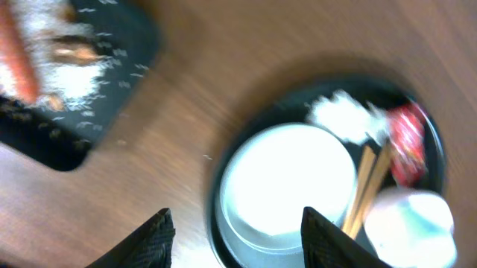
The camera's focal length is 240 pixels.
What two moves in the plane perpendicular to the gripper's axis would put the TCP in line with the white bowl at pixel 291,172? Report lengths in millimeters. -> 72mm to the right and 123mm down.
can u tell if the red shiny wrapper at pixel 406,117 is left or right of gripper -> Right.
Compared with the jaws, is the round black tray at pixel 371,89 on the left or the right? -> Right.
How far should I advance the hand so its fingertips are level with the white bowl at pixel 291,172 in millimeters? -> Approx. 209mm.
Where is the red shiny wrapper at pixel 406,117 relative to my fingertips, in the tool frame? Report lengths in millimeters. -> 222mm to the right, 48mm down and 225mm forward.
